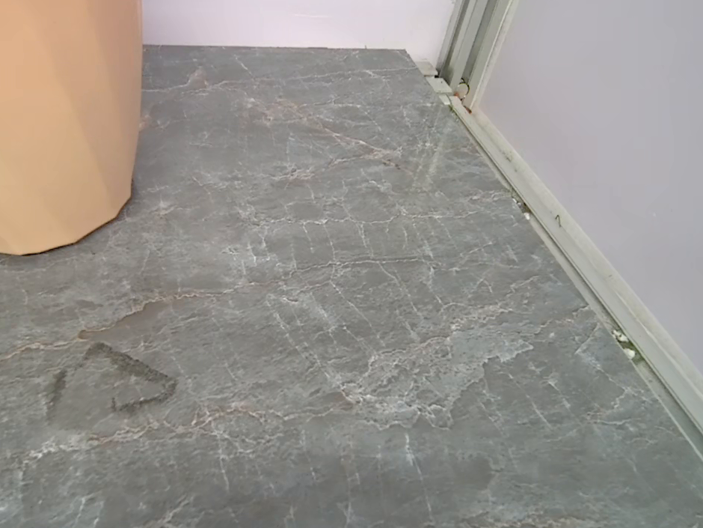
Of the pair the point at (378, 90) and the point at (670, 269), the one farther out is the point at (378, 90).
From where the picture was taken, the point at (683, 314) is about 30 cm away.
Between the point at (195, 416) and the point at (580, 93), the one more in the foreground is the point at (195, 416).
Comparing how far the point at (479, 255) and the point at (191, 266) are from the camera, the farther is the point at (479, 255).
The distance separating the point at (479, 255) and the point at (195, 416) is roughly 17 cm.
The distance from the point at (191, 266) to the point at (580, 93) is 29 cm.
